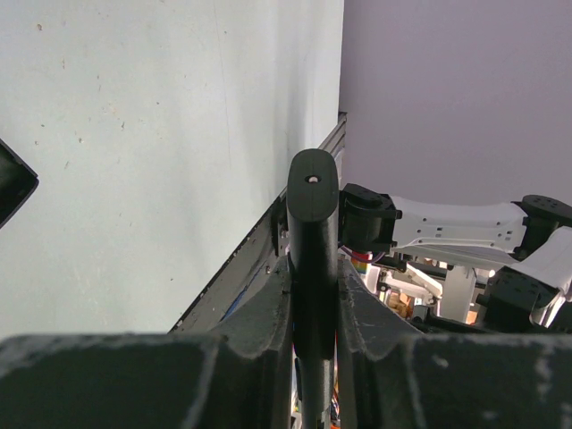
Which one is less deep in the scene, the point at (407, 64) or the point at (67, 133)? the point at (67, 133)
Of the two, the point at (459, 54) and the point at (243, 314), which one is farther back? the point at (459, 54)
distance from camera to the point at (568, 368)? 1.2 inches
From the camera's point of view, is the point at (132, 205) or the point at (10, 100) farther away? the point at (132, 205)
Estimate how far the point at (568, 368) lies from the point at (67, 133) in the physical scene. 9.1 inches
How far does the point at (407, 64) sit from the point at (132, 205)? 24.9 inches
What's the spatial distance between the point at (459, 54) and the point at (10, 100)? 27.9 inches
